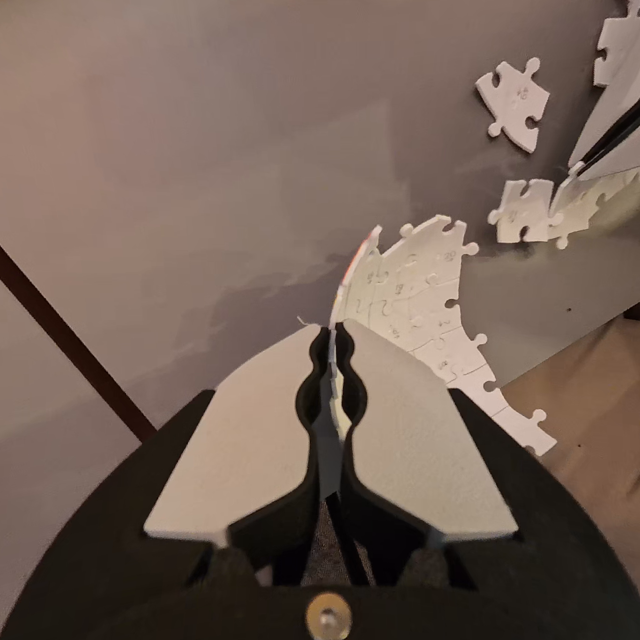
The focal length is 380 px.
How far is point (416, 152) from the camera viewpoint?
0.579 feet

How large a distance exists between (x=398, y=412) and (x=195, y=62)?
153mm

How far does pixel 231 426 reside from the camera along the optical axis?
8.2cm

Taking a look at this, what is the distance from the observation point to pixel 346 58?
0.166 metres

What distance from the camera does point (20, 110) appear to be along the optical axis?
15.0cm

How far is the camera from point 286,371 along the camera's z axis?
10.0cm

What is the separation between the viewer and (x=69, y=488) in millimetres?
184

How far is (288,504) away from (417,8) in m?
0.194

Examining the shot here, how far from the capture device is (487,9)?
17.2 cm

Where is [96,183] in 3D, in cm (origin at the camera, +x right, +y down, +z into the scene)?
(-8.7, -5.1, 15.8)

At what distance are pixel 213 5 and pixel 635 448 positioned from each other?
0.364m

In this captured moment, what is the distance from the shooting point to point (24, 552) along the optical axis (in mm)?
185

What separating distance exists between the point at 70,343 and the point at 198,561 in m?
0.152

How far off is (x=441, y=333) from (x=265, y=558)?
141 millimetres

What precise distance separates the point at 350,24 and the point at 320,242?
8.5 centimetres

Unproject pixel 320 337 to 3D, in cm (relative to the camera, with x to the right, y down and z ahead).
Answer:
(0.1, 0.7, 11.7)

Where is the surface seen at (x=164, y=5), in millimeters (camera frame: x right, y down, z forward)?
(-56, -112, 153)

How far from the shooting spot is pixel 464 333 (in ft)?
0.616
